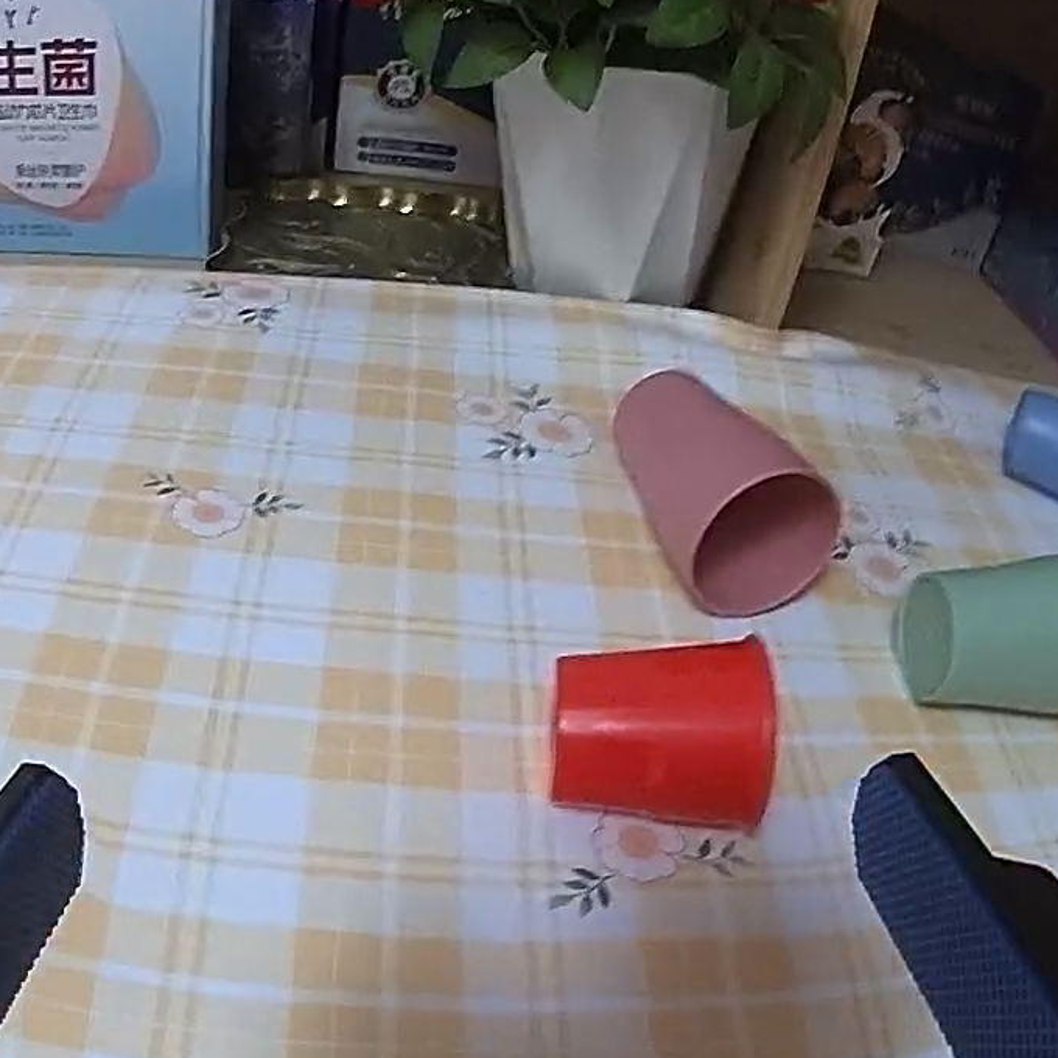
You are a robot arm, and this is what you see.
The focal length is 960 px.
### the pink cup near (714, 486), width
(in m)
about 0.066 m

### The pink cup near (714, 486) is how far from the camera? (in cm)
about 36.1 cm

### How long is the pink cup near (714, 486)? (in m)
about 0.117 m

